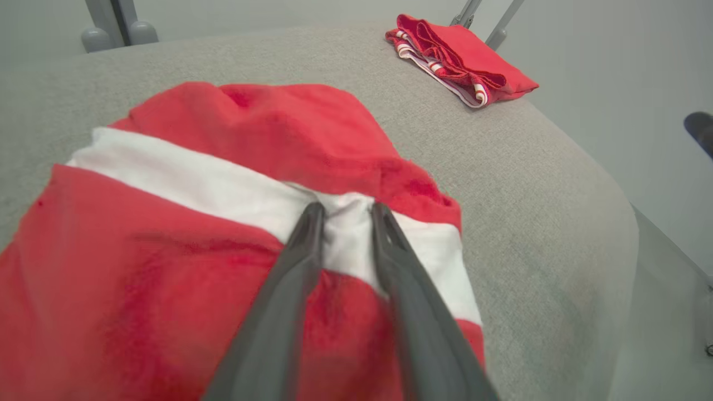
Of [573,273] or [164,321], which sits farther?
[573,273]

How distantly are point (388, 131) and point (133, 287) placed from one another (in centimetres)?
20.9

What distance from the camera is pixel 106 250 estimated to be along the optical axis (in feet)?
0.253

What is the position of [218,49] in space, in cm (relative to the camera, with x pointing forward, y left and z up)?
(26.0, 13.5, 14.0)

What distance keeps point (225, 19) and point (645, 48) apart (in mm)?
1067

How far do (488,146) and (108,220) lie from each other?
304 millimetres

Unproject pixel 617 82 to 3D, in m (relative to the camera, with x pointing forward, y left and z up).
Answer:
(0.768, -0.776, 0.326)

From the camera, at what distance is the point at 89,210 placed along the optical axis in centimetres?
8.1

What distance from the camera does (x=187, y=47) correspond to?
0.250 metres

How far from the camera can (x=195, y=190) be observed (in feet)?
0.304

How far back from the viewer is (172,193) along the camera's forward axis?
92 mm

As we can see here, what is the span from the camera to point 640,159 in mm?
791

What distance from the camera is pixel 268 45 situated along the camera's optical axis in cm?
28.4

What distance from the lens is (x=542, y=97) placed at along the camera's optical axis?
933 mm

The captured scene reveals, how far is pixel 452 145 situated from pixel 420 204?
172mm

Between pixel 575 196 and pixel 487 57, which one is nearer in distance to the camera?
pixel 575 196

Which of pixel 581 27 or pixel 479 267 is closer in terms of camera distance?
pixel 479 267
